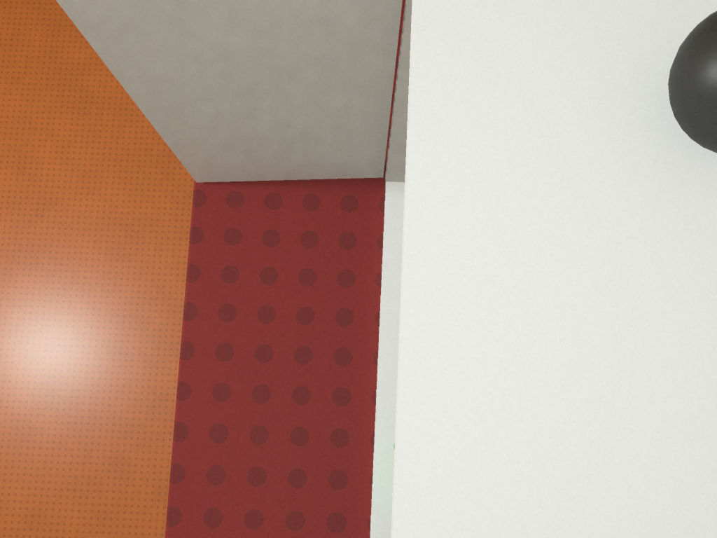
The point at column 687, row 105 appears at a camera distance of 18.8 centimeters.
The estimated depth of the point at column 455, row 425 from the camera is 19.6 centimeters.
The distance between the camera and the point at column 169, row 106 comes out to 35.6 centimeters.
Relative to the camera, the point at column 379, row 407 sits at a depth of 44.8 centimeters.
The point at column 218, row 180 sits 47.8 centimeters from the camera.
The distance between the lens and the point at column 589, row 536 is 19.0 centimeters.
